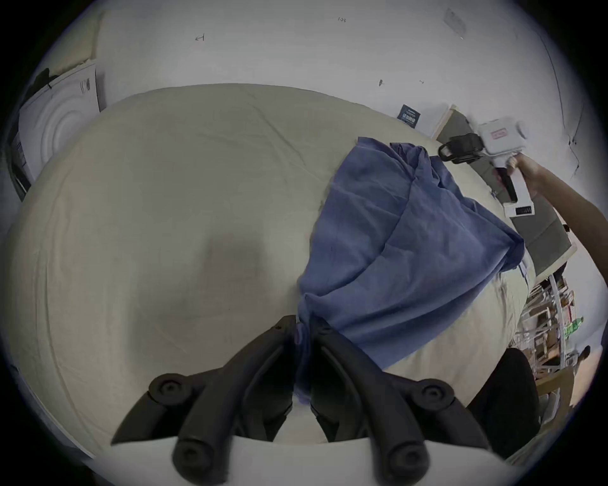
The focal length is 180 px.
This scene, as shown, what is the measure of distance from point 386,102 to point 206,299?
1.27 meters

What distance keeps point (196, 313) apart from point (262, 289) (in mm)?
50

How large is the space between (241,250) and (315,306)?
7.0 centimetres

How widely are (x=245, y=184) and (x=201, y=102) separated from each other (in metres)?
0.39

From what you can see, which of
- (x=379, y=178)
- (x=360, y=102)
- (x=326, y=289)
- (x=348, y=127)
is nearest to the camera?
(x=326, y=289)

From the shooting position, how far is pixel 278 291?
4.88 inches

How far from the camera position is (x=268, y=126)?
0.876 feet

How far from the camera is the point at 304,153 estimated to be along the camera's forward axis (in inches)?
9.17

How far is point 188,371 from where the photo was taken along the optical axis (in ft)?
0.26

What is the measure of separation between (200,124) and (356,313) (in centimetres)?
35.9

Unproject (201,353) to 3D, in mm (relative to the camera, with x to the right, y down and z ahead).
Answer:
(-65, 70, 88)

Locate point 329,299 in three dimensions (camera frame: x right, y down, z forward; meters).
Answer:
(0.018, 0.040, 0.125)

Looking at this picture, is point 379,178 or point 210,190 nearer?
point 210,190

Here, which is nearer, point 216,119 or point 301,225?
point 301,225

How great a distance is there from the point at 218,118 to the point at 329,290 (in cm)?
34.9

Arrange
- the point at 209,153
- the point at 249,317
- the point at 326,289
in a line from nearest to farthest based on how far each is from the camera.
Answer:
the point at 249,317, the point at 326,289, the point at 209,153

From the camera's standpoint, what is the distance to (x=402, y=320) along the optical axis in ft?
0.42

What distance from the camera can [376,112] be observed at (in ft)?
2.44

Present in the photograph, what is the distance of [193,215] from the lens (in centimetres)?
13.8

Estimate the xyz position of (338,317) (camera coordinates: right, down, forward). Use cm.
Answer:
(2.5, 5.3, 12.2)

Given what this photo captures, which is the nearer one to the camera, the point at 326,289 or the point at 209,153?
the point at 326,289

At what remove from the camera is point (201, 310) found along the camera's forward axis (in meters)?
0.10

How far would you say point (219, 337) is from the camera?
0.10 meters
